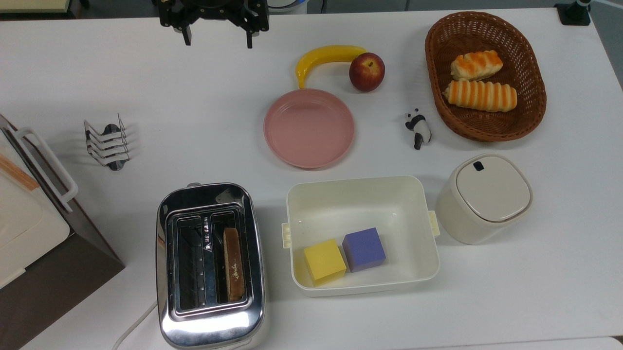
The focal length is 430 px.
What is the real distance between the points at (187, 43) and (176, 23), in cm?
4.2
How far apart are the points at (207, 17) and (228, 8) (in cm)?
3.8
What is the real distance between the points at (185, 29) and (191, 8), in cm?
5.0
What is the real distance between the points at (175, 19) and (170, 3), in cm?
3.7
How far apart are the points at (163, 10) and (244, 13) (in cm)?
10.9
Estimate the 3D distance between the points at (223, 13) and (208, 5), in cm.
4.1
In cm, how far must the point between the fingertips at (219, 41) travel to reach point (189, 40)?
4.4
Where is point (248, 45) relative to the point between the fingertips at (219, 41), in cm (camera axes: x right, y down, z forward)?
4.6, 0.8, -0.8
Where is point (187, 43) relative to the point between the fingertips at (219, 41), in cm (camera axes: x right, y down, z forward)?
-4.6, 0.6, -1.3
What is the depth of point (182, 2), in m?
0.578
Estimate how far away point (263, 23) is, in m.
0.614
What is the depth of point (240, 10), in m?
0.616
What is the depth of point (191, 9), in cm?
59.0
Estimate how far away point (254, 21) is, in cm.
62.9
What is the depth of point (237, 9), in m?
0.591
